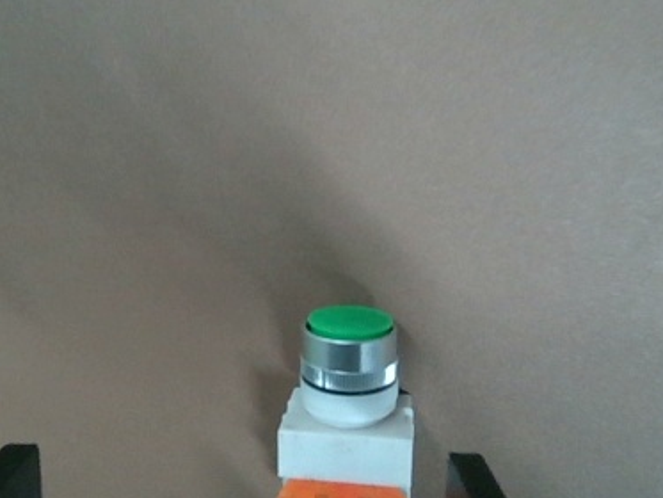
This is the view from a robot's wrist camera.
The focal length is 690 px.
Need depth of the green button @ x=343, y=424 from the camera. 18.6 cm
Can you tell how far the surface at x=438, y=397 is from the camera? 21.2 cm
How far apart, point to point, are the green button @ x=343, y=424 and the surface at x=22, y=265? 11.4 cm
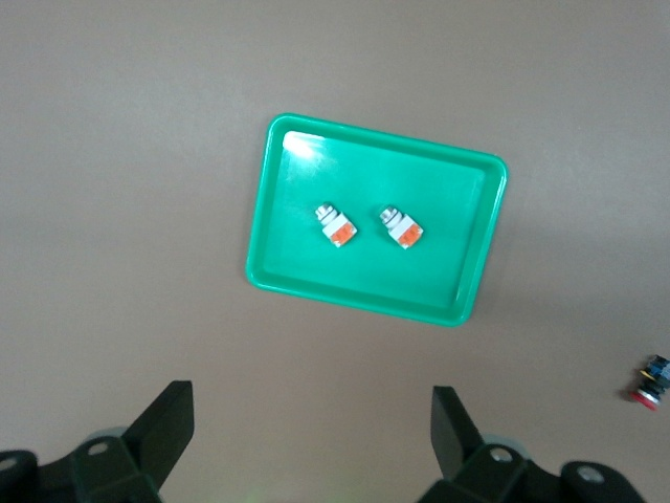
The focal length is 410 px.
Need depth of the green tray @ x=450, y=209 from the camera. 59.1 cm
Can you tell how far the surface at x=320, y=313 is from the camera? 62.9 cm
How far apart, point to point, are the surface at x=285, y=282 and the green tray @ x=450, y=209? 26.7 cm
